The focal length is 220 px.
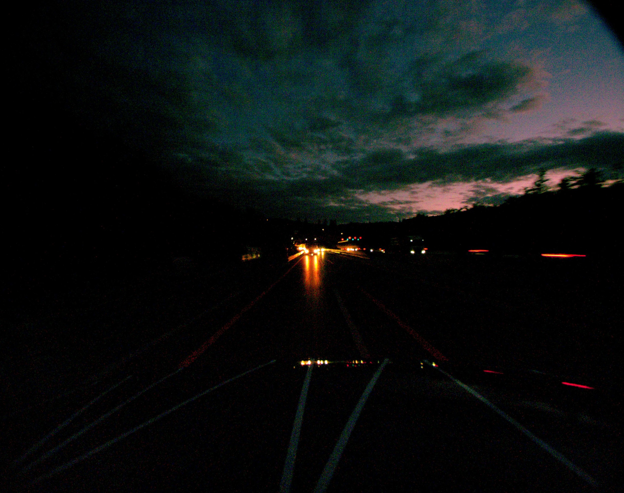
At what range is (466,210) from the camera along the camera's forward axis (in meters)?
68.9

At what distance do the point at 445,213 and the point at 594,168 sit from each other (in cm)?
3551

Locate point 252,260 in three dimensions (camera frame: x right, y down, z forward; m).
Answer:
(-8.46, 1.61, 30.52)

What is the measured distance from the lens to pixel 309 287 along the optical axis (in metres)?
9.09

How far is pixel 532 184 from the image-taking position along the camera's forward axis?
46.2 metres

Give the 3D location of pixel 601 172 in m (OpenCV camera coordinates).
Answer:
(44.91, -11.82, 34.16)

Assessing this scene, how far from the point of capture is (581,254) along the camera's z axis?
57.5 ft

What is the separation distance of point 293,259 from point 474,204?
6122cm

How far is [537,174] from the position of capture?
4431 cm

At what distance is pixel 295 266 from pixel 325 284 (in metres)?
9.26

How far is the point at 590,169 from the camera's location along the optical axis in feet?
121

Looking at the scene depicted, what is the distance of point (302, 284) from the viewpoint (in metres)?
10.0

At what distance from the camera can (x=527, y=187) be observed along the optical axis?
47463 mm

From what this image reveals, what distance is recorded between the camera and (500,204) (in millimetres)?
57213

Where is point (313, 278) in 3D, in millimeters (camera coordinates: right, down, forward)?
(17, 1582, 11817)
